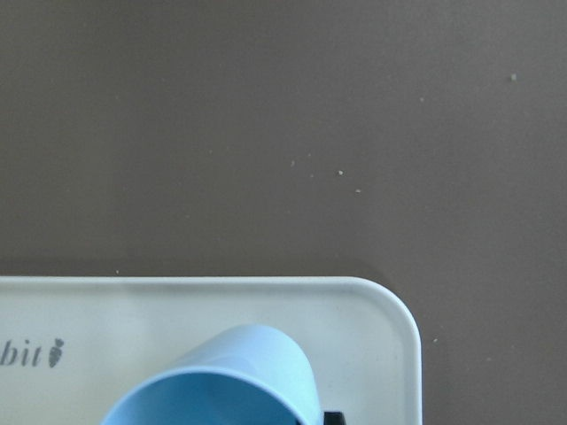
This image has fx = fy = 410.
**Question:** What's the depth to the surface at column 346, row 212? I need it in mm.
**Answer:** around 212 millimeters

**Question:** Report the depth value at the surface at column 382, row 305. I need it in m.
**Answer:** around 0.20 meters

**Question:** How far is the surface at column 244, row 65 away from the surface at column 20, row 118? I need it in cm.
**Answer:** around 13 centimeters

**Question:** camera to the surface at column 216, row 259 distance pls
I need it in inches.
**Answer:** around 9 inches

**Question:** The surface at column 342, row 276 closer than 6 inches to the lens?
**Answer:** no

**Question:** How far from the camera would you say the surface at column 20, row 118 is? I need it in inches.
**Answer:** around 9 inches

